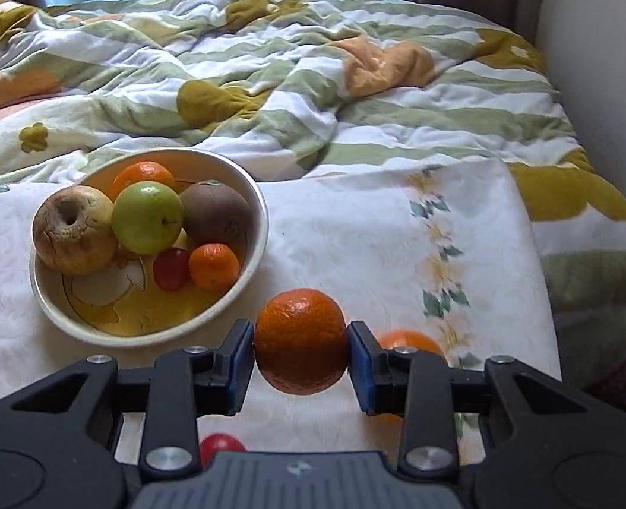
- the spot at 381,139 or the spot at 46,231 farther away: spot at 381,139
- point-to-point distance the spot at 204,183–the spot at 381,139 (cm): 46.0
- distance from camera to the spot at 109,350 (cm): 28.9
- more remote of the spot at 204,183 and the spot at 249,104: spot at 249,104
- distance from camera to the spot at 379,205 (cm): 37.9
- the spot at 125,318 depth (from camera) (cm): 30.2
